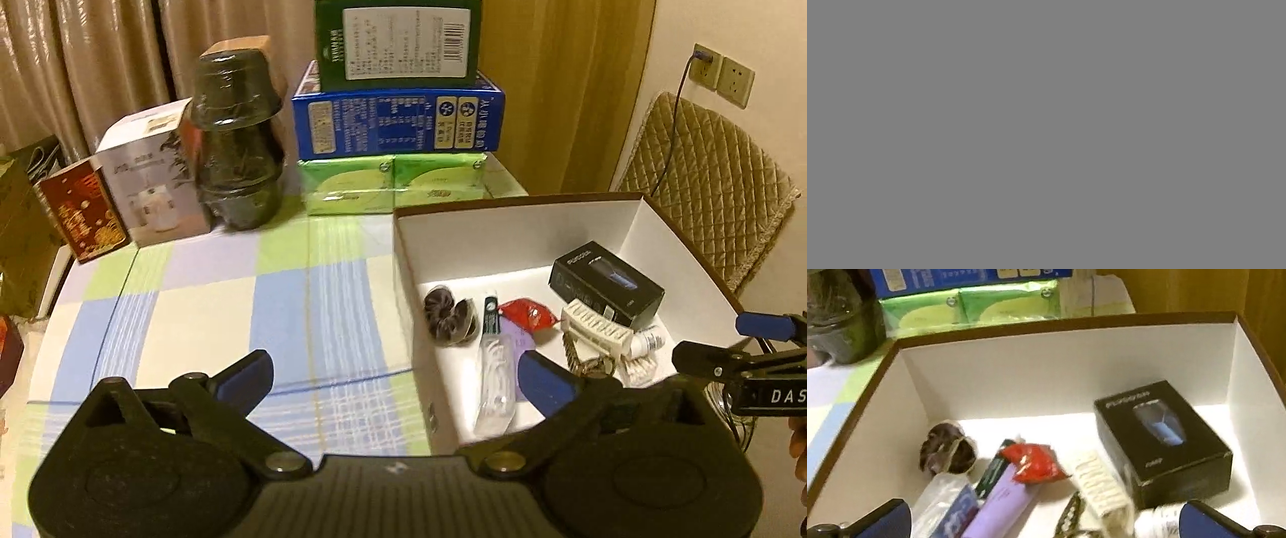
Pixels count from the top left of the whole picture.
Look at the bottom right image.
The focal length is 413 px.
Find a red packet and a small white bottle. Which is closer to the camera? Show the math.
Red packet: pixel (1033, 462), depth ~ 35.4 cm
Small white bottle: pixel (1156, 521), depth ~ 27.5 cm
Depths: 27.5 < 35.4
Closer to the camera: small white bottle
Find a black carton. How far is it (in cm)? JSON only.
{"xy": [1165, 444], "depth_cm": 31.3}
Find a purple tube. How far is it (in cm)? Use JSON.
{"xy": [1000, 506], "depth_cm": 34.1}
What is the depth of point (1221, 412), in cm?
40.9
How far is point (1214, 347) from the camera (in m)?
0.37
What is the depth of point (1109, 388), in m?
0.41
